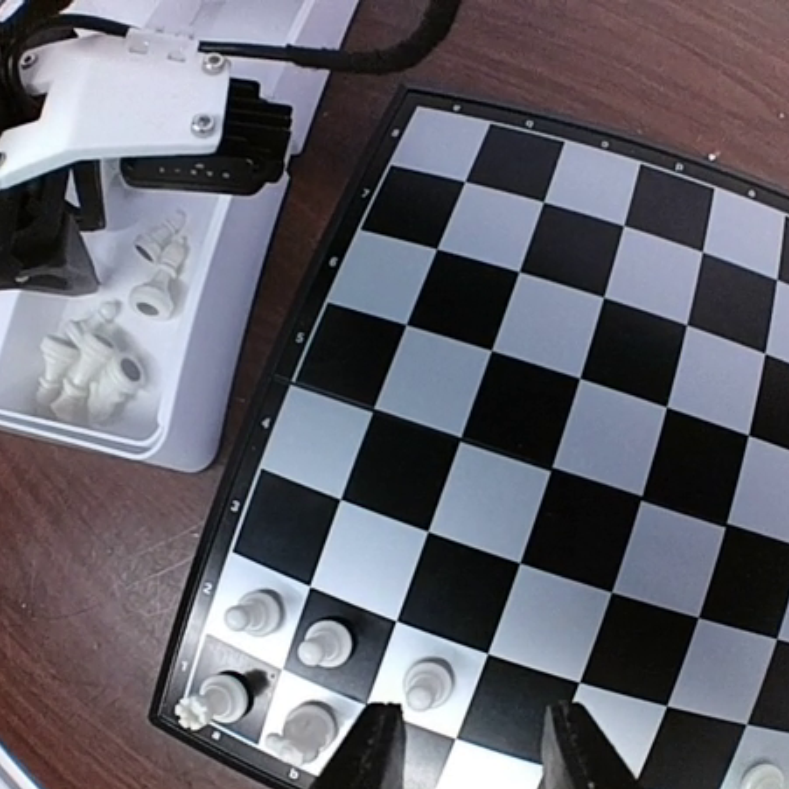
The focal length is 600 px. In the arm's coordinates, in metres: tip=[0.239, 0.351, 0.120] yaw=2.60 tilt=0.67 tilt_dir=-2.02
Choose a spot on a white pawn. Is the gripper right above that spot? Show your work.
White pawn: pixel (328, 642)
Where the gripper would land: (494, 654)
Gap right in the picture: about -0.053 m
Gap up in the picture: about 0.003 m
Picture right, in the arm's axes = (cos(yaw), sin(yaw)) = (cos(2.60), sin(2.60)) = (-0.857, 0.516)
Picture up, in the arm's axes = (-sin(yaw), cos(yaw)) = (-0.516, -0.857)
Move = gap right * picture right + gap up * picture up = -0.053 * (-0.857, 0.516) + 0.003 * (-0.516, -0.857) = (0.044, -0.030) m
Target = tip + move = (0.239, 0.351) + (0.044, -0.030) = (0.283, 0.321) m
Length of the move = sqrt(0.044^2 + (-0.030)^2) = 0.053 m
Lined up (within 0.02 m)? 0.053 >= 0.02, so no
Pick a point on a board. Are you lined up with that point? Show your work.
Board: pixel (613, 420)
Where the gripper would land: (494, 654)
Gap right in the picture: about 0.041 m
Gap up in the picture: about 0.075 m
Picture right, in the arm's axes = (cos(yaw), sin(yaw)) = (cos(2.60), sin(2.60)) = (-0.857, 0.516)
Picture up, in the arm's axes = (-sin(yaw), cos(yaw)) = (-0.516, -0.857)
Move = gap right * picture right + gap up * picture up = 0.041 * (-0.857, 0.516) + 0.075 * (-0.516, -0.857) = (-0.074, -0.043) m
Target = tip + move = (0.239, 0.351) + (-0.074, -0.043) = (0.165, 0.308) m
Length of the move = sqrt((-0.074)^2 + (-0.043)^2) = 0.086 m
Lined up (within 0.02 m)? 0.086 >= 0.02, so no
